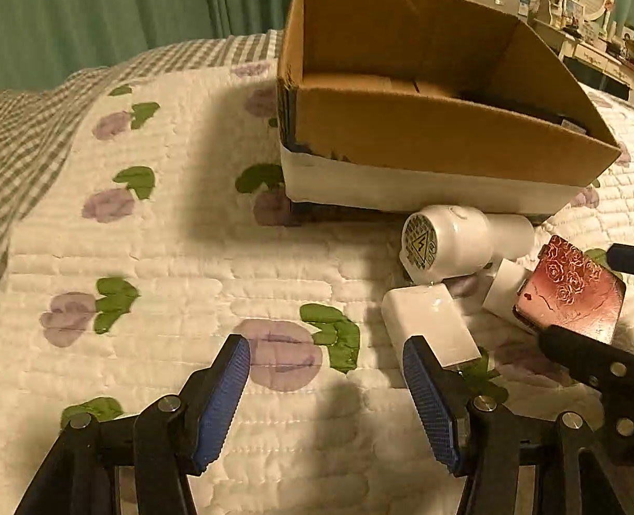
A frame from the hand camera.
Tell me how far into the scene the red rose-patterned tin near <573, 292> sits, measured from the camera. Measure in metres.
0.139 metres
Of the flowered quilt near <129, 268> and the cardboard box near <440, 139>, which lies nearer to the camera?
the cardboard box
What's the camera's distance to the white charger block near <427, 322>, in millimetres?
157 millimetres
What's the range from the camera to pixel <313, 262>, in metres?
0.196 metres
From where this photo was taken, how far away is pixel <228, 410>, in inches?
3.5 inches
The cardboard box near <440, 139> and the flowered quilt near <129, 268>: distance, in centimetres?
19.2 centimetres
